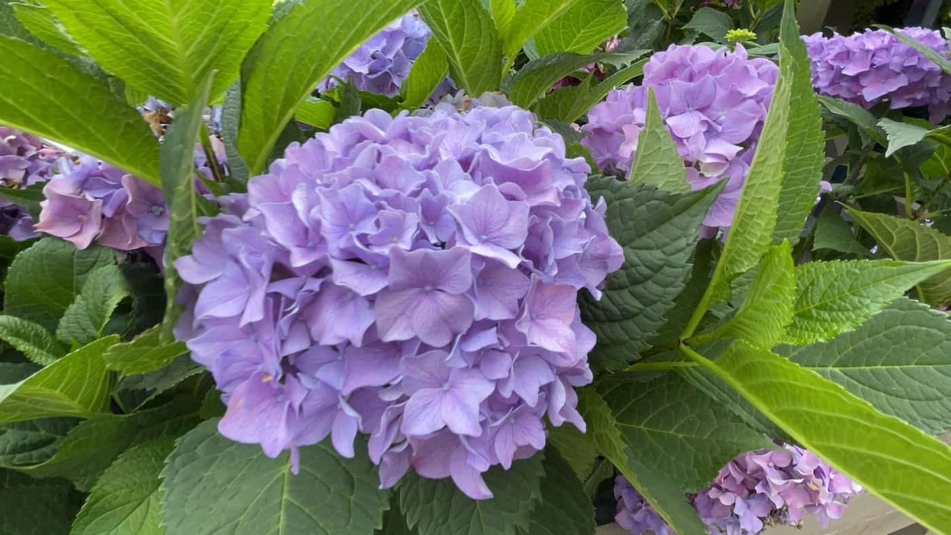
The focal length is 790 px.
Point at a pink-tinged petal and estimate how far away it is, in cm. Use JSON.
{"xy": [441, 316], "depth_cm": 29.4}
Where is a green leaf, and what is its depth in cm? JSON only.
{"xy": [180, 197], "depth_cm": 27.7}
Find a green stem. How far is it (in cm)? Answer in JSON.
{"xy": [658, 366], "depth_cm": 40.4}
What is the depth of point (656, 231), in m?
0.363
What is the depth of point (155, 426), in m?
0.410
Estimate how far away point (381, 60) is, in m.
0.570
